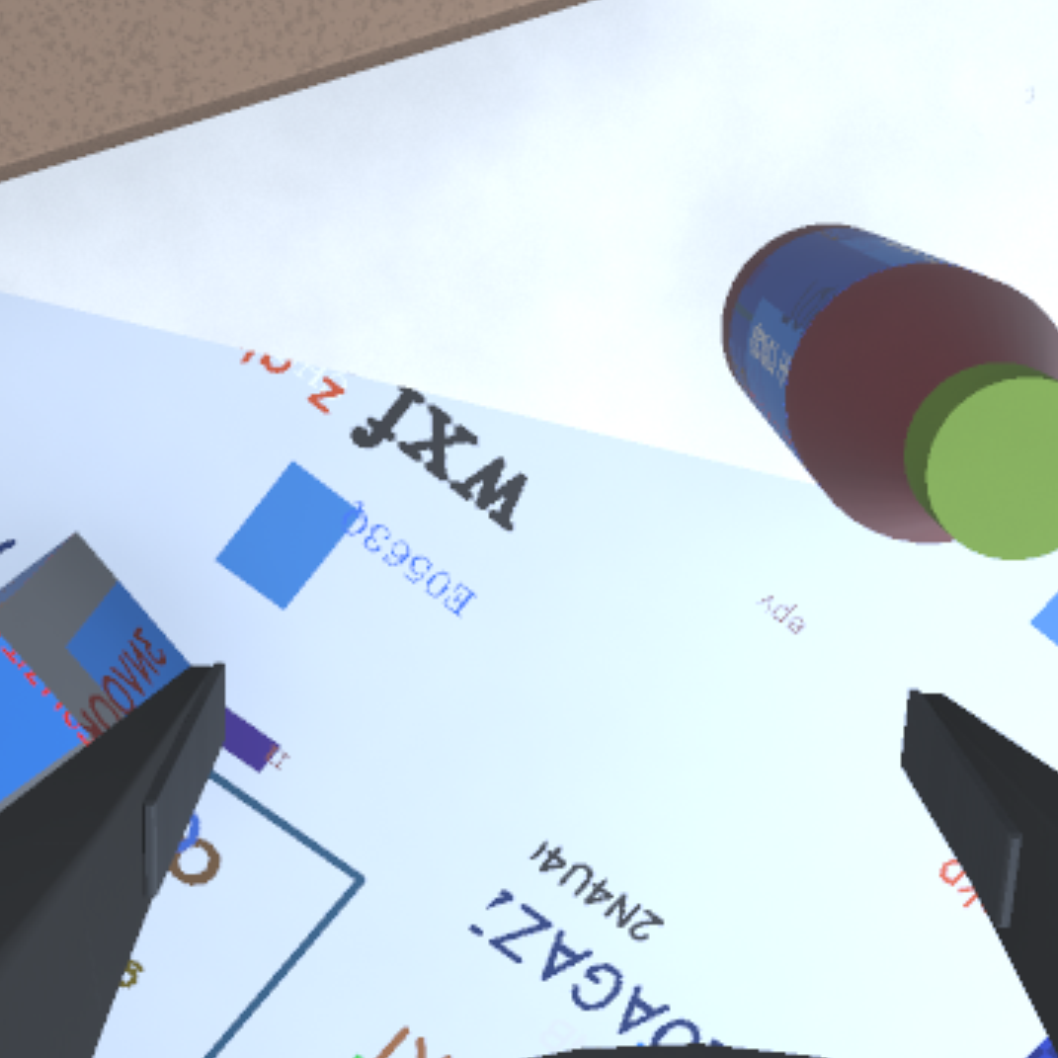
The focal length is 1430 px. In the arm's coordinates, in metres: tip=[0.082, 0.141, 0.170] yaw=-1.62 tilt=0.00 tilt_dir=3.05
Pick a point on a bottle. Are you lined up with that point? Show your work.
Bottle: pixel (920, 392)
Spot straight below the gripper: (531, 370)
Error right in the image ≈ 0.063 m
Error up in the image ≈ 0.023 m
Image right, in the arm's axes = (cos(yaw), sin(yaw)) = (cos(-1.62), sin(-1.62)) = (-0.049, -0.999)
Image up, in the arm's axes = (-sin(yaw), cos(yaw)) = (0.999, -0.049)
Move = error right × image right + error up × image up = 0.063 × (-0.049, -0.999) + 0.023 × (0.999, -0.049) = (0.020, -0.064) m
Target = tip + move = (0.082, 0.141) + (0.020, -0.064) = (0.102, 0.077) m
Distance to move = √(0.020² + (-0.064)²) = 0.067 m
Lined up (within 0.02 m)? 0.067 ≥ 0.02, so no
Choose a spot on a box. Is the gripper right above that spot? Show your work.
Box: pixel (1, 697)
Spot straight below the gripper: (531, 370)
Error right in the image ≈ -0.116 m
Error up in the image ≈ -0.067 m
Image right, in the arm's axes = (cos(yaw), sin(yaw)) = (cos(-1.62), sin(-1.62)) = (-0.049, -0.999)
Image up, in the arm's axes = (-sin(yaw), cos(yaw)) = (0.999, -0.049)
Move = error right × image right + error up × image up = -0.116 × (-0.049, -0.999) + (-0.067) × (0.999, -0.049) = (-0.061, 0.119) m
Target = tip + move = (0.082, 0.141) + (-0.061, 0.119) = (0.021, 0.260) m
Distance to move = √((-0.061)² + 0.119²) = 0.134 m
Lined up (within 0.02 m)? 0.134 ≥ 0.02, so no
